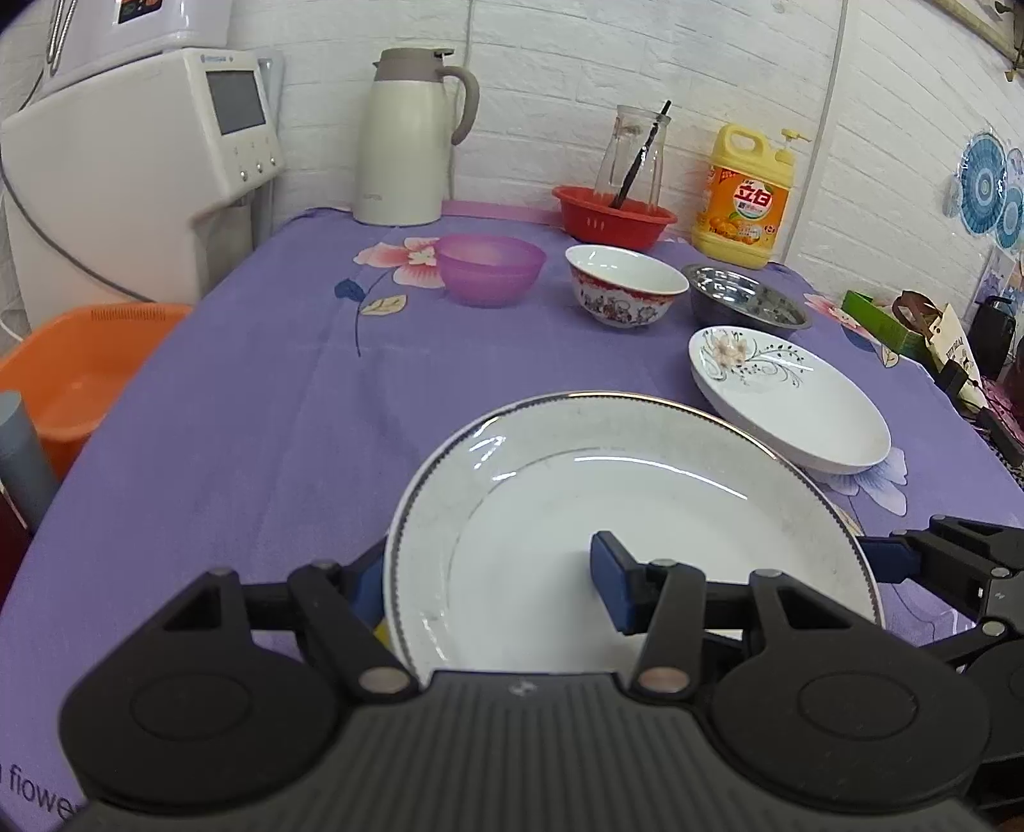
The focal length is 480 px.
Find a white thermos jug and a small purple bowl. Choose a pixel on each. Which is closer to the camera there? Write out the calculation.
White thermos jug: pixel (407, 137), depth ≈ 51.2 cm
Small purple bowl: pixel (485, 270), depth ≈ 36.3 cm
Comparison: 36.3 < 51.2
Closer: small purple bowl
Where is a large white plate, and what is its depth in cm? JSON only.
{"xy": [488, 585], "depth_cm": 13.5}
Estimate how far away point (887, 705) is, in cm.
4.3
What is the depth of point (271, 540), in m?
0.184
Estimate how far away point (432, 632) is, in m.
0.114
